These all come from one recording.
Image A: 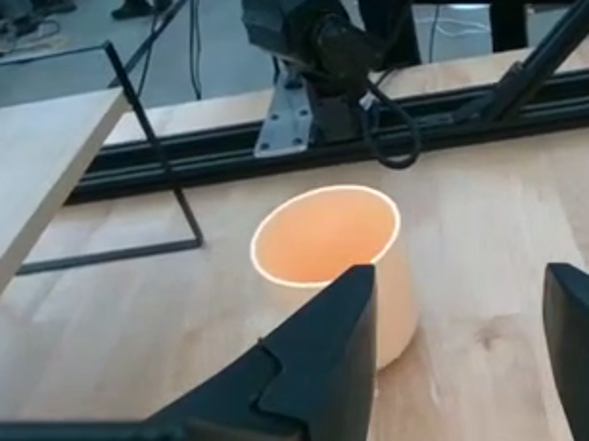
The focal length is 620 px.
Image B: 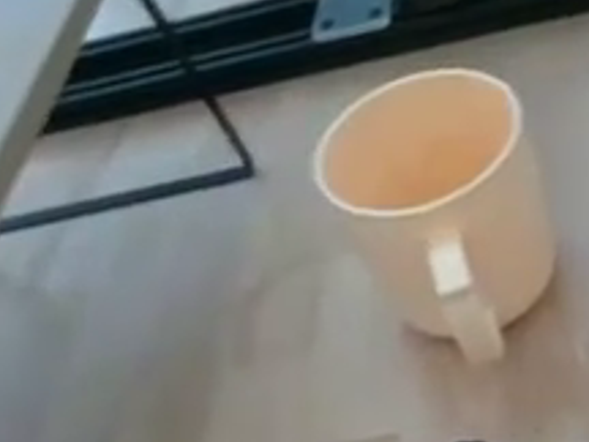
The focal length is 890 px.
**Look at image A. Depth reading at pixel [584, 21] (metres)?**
0.46 metres

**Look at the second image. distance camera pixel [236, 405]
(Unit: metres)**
0.42 metres

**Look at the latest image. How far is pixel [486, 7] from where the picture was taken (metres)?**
0.55 metres

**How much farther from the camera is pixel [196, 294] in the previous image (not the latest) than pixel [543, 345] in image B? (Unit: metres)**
0.12 metres

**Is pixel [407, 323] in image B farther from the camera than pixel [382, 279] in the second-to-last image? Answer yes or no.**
yes

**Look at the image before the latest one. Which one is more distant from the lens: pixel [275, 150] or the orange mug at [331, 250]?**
pixel [275, 150]

